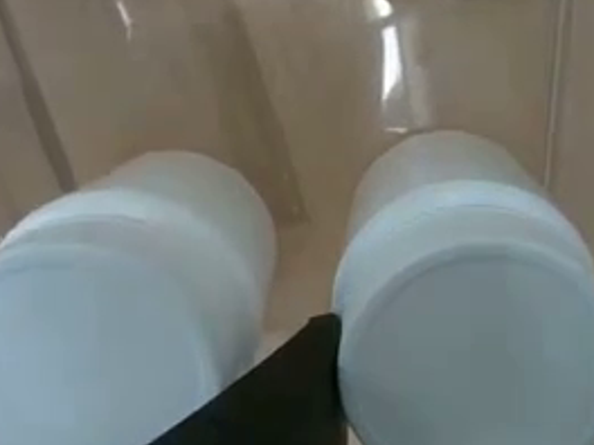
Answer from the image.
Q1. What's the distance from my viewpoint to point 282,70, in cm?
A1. 14.4 centimeters

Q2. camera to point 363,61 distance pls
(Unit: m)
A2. 0.143 meters

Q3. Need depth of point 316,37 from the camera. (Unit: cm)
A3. 14.2 centimeters

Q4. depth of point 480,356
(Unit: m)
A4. 0.081 meters

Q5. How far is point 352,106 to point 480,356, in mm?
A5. 76 millimeters

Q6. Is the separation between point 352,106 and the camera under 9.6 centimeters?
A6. No

